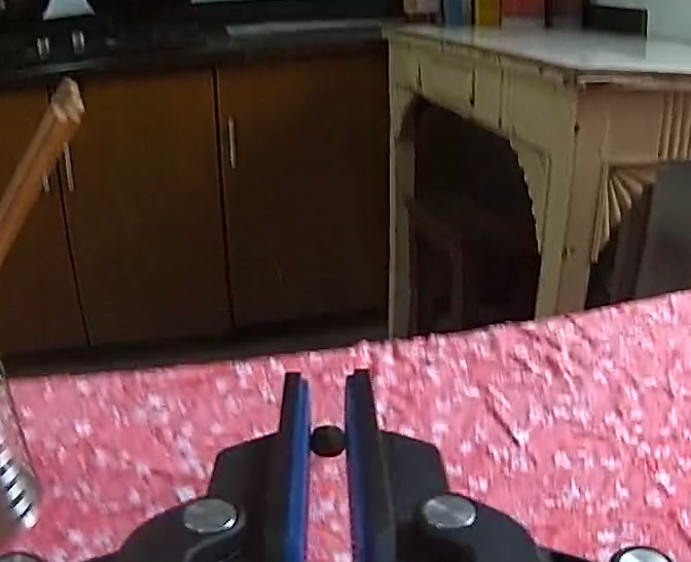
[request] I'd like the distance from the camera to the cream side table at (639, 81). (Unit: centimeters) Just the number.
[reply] 65.6
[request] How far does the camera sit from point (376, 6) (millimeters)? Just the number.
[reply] 1812
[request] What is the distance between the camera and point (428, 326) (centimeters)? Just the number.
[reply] 145.2
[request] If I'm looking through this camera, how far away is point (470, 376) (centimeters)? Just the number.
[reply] 43.2
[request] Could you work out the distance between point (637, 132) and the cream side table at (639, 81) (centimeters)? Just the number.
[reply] 6.5
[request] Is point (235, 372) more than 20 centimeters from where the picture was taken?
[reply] Yes.
